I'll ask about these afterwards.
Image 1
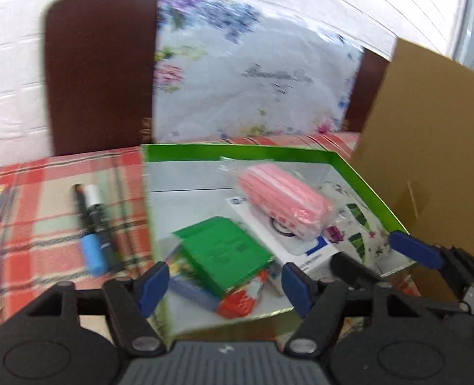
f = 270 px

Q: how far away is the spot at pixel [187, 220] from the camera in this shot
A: 11.6 inches.
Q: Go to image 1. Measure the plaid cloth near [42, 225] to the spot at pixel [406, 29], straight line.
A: 38.5 inches.
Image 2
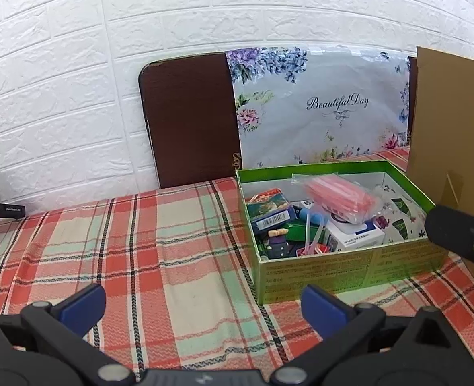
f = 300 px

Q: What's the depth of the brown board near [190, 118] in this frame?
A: 21.7 inches.
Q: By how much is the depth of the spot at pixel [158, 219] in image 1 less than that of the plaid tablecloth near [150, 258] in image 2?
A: 4.6 inches.
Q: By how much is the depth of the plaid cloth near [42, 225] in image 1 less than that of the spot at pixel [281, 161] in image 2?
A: 15.9 inches.
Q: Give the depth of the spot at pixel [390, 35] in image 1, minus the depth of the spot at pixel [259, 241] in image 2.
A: 8.1 inches.
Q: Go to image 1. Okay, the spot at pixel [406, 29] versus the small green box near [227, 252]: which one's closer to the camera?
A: The small green box near [227, 252].
